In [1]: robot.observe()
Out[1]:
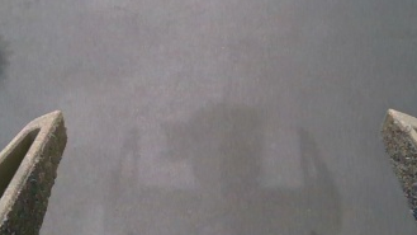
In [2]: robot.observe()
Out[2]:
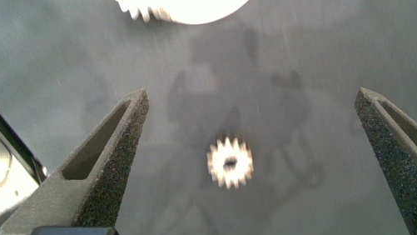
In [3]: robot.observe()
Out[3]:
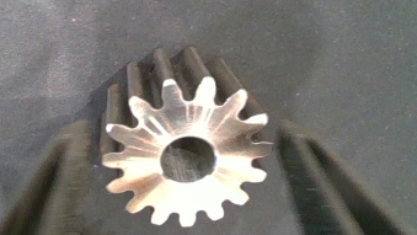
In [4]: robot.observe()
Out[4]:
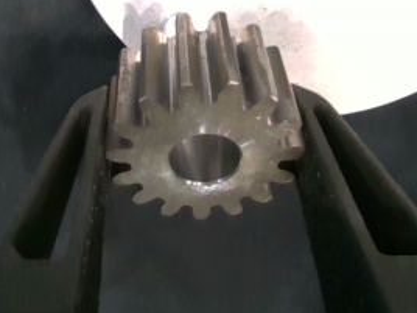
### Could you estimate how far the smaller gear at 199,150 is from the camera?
The camera is 10.9 cm from the smaller gear at 199,150.

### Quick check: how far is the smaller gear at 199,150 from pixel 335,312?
About 4.0 cm apart.

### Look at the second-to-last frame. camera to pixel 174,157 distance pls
I'd estimate 11.0 cm.

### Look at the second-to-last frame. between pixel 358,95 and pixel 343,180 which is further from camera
Pixel 358,95 is further away.

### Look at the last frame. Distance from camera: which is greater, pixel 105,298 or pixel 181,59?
Pixel 105,298, I'd say.

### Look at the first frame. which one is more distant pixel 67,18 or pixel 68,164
My answer is pixel 67,18.

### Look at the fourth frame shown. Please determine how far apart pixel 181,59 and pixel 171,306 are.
It's about 13.6 cm.

